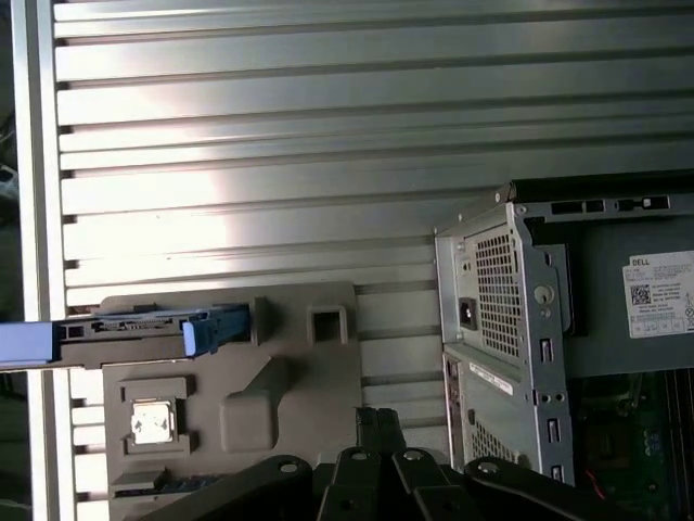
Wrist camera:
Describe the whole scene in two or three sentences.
An open metal desktop computer case with a Dell label sits on the right of a ribbed silver surface. On the left is a grey moulded fixture holding a small square silver chip, with a blue-and-black part lying across its upper left. Black gripper fingers reach in from the bottom edge.
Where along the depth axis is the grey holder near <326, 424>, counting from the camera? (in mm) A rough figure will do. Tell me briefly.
Around 366 mm.
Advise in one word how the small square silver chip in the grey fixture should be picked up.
Gently
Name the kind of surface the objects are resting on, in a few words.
A ribbed silver metal tabletop
